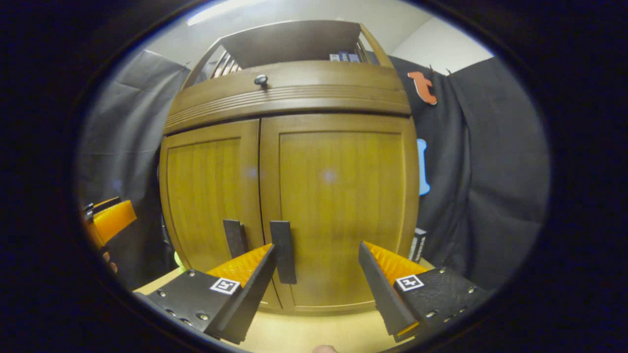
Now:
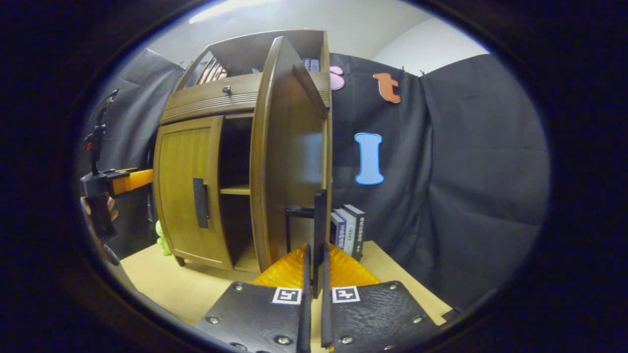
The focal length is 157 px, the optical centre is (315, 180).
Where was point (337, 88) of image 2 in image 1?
hidden
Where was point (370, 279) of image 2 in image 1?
on the gripper
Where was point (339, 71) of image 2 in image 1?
hidden
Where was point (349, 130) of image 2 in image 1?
hidden
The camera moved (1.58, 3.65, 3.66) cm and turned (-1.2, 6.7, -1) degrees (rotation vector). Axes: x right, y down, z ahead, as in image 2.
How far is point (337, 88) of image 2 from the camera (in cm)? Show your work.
Match in image 1: hidden, so can't triangulate
Depth: about 80.7 cm
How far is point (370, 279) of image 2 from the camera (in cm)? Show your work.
Match in image 1: it moves with the camera, so can't triangulate
Depth: about 7.4 cm
